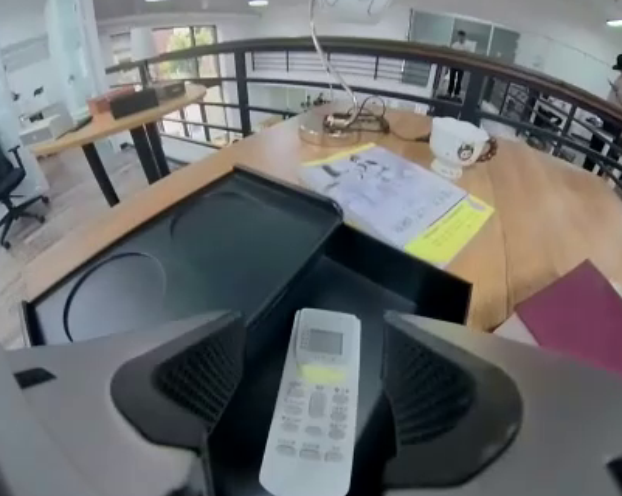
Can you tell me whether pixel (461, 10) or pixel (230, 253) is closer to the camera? pixel (230, 253)
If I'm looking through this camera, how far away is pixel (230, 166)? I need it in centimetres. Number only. 38.9
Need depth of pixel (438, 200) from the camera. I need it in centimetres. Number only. 30.3
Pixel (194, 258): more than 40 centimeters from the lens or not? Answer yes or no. no
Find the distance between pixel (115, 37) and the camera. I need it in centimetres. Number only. 276.8
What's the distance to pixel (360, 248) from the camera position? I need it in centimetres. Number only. 21.1
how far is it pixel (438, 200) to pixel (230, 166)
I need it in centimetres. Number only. 34.6
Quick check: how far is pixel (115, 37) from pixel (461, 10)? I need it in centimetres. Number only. 799.4
